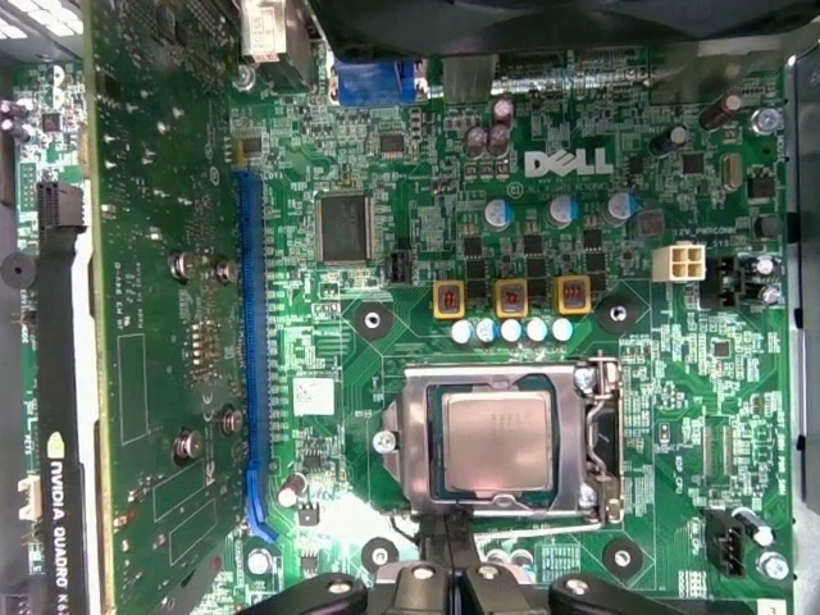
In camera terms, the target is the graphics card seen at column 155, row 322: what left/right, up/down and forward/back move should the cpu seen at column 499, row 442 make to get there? left by 3.2 inches, up by 1.4 inches, back by 1.8 inches
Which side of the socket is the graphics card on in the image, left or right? left
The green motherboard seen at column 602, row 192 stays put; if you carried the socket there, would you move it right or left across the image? right
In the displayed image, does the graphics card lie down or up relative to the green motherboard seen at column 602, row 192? down
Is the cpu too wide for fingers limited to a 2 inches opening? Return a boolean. false
